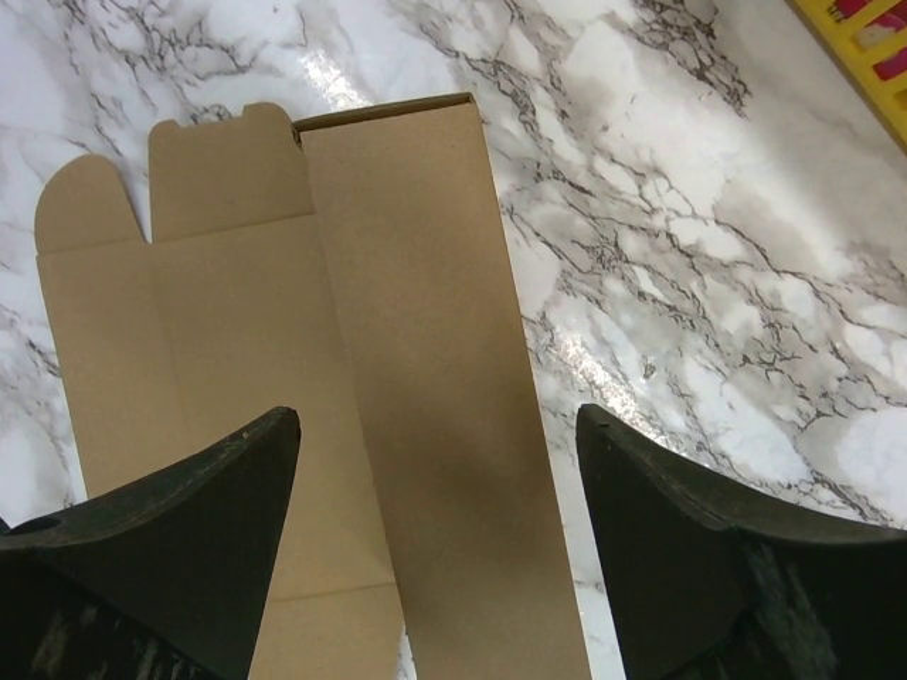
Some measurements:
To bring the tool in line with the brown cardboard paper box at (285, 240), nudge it left.
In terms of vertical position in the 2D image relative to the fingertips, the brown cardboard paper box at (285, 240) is further up.
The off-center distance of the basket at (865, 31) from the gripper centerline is 16 cm right.
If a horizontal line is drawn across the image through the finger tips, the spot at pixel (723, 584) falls below it.
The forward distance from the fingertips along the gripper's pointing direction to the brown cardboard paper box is 11 cm.
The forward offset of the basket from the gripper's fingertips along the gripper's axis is 14 cm.
